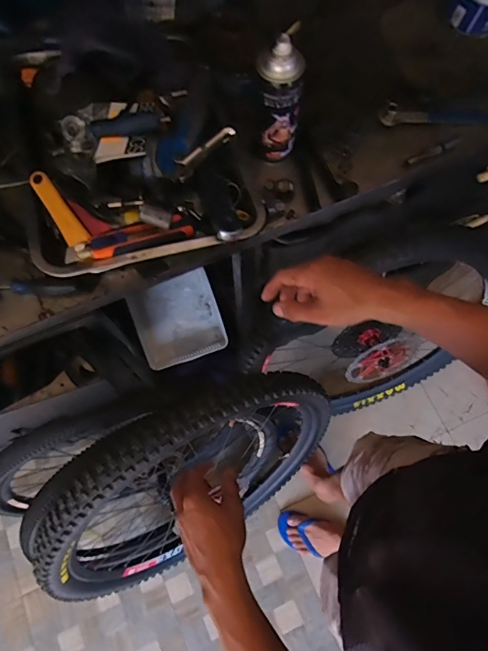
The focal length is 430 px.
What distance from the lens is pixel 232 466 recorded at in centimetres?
117.0

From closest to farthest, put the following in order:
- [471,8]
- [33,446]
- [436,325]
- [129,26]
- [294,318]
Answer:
1. [436,325]
2. [294,318]
3. [129,26]
4. [471,8]
5. [33,446]

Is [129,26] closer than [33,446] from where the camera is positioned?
Yes

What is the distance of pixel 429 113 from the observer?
2.281 ft

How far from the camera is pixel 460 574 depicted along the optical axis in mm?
299

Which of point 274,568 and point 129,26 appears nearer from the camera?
point 129,26

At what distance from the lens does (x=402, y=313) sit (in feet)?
1.487

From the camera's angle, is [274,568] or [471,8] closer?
[471,8]

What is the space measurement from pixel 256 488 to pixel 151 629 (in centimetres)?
50.9

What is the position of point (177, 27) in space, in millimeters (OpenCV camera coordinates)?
(-105, -470, 673)

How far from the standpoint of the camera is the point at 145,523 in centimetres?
127.5

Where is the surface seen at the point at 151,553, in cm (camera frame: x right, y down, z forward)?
(-26.4, 65.4, 122.4)

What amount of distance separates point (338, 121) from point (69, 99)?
1.289ft

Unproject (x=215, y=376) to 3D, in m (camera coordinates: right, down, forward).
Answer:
(-0.085, 0.154, 1.296)

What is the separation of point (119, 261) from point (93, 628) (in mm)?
1226

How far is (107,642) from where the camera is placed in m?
1.219

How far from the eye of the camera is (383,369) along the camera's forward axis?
1.112 meters

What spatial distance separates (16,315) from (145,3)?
1.662 feet

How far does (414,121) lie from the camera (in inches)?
26.77

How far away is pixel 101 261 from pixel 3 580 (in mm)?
1255

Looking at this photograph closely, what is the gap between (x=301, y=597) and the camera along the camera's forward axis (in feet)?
4.134

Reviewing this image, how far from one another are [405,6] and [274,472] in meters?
1.107

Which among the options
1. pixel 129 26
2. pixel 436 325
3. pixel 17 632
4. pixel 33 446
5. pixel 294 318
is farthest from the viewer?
pixel 17 632
